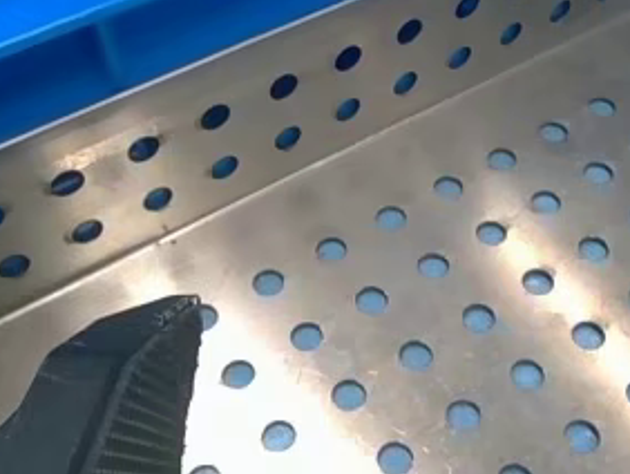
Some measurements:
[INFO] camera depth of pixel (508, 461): 165mm
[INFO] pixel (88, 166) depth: 169mm
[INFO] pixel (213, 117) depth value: 177mm
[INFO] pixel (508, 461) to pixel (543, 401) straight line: 15mm
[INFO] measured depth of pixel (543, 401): 172mm
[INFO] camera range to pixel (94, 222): 186mm
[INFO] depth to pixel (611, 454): 165mm
